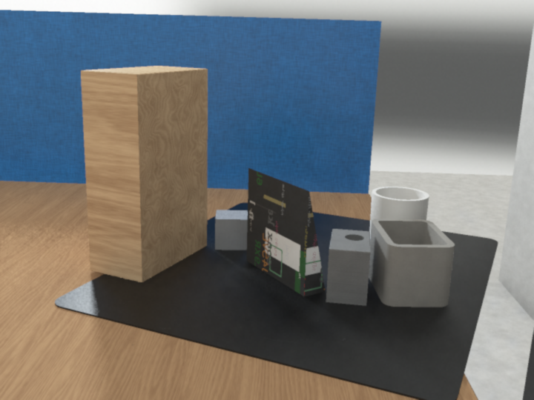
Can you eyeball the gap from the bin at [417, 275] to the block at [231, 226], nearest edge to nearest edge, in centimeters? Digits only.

17

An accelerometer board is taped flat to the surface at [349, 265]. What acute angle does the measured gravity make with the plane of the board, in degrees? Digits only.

0

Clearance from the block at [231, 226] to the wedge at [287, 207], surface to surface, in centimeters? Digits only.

3

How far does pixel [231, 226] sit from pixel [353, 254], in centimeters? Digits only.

22

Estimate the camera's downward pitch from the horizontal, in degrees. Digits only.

15

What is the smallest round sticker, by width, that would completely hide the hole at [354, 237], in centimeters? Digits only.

2

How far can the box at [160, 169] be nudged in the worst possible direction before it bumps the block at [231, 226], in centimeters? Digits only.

1

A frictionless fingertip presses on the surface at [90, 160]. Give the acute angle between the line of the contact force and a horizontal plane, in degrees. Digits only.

0

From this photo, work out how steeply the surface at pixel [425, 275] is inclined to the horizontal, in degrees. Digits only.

90

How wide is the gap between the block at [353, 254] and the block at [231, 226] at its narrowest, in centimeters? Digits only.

14

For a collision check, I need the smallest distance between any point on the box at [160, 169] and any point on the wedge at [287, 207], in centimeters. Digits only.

7

